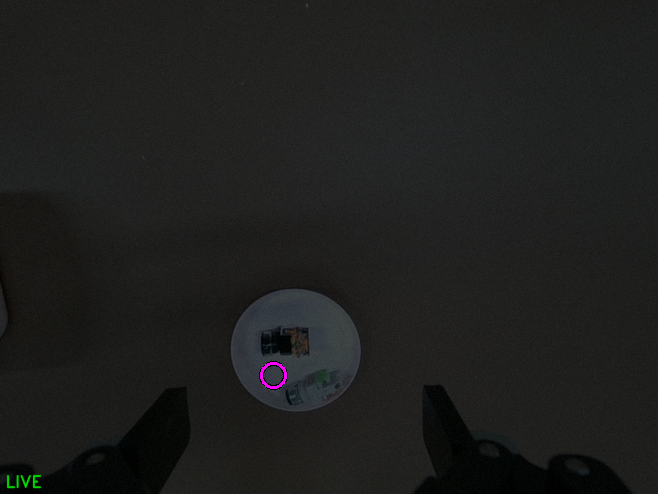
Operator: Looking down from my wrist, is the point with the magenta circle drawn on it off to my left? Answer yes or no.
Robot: yes
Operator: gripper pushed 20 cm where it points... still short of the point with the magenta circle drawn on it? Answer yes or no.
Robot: yes
